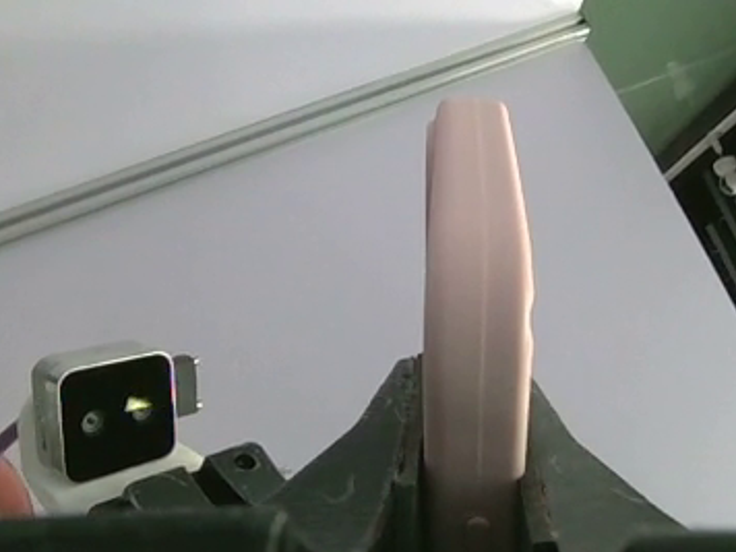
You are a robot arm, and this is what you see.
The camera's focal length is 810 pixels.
What's the z-distance of pixel [315, 114] from the camera (m)? Just the number.
1.034
What's the z-distance of pixel [389, 230] from the camera (m)? Just the number.
1.014
What's the z-distance of pixel [714, 220] from the camera (m)? Just the number.
2.852
What's the z-distance of pixel [581, 13] from the camera (m)? Just the number.
1.088
What's the z-distance of pixel [127, 197] from the camera (m)? Just the number.
1.012
